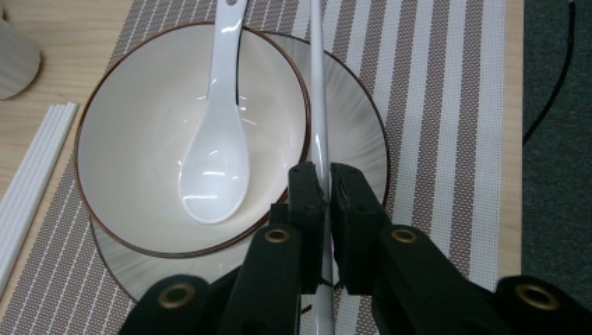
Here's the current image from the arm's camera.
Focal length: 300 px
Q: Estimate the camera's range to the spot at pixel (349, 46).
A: 22.2 cm
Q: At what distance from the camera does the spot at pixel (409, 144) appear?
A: 19.5 cm
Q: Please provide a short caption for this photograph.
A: A black gripper holds a slender white stick beside a bowl containing a white spoon.
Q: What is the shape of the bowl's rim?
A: Round
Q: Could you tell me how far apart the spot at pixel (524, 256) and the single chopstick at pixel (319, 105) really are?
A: 84.4 cm
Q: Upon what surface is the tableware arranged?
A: A striped placemat on a wooden table
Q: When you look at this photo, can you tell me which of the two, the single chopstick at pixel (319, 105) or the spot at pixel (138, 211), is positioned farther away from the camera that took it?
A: The spot at pixel (138, 211)
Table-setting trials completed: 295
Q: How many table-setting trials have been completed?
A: 295 trials
